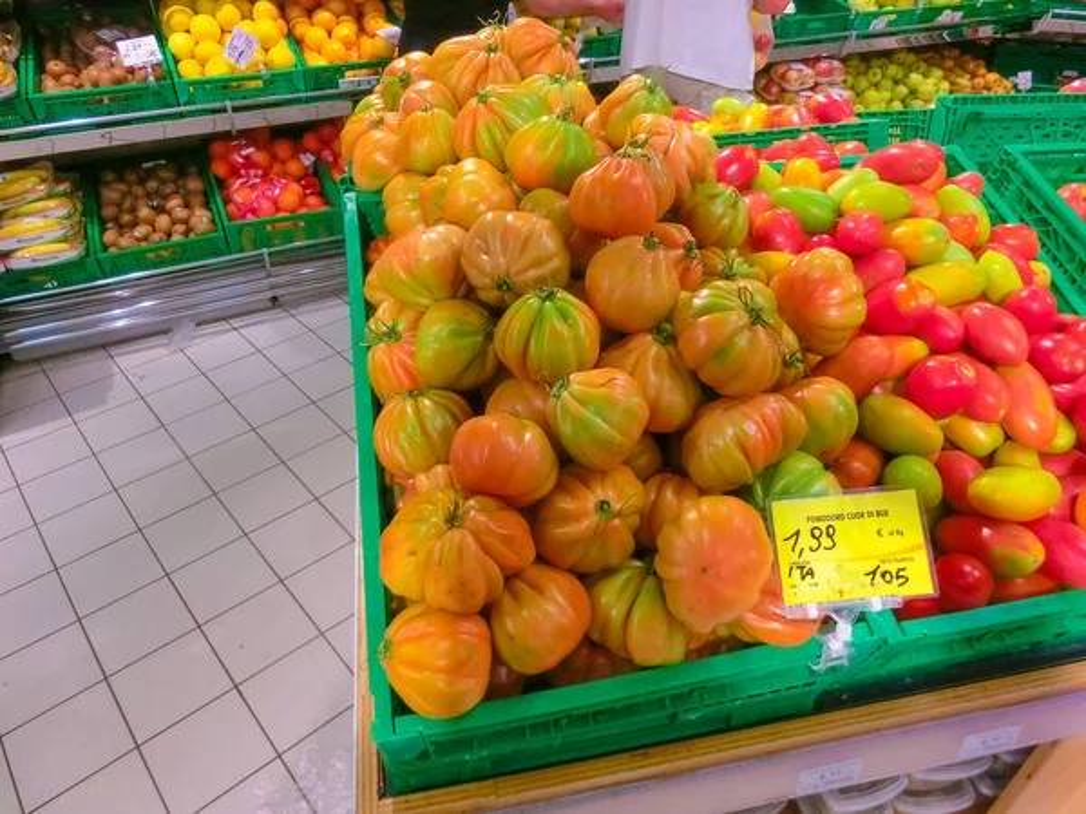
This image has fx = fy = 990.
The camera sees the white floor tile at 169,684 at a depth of 152 centimetres.
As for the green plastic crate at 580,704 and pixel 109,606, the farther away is pixel 109,606.
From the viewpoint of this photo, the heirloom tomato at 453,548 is 67 centimetres away.
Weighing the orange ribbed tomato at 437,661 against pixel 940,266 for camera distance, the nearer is the orange ribbed tomato at 437,661.
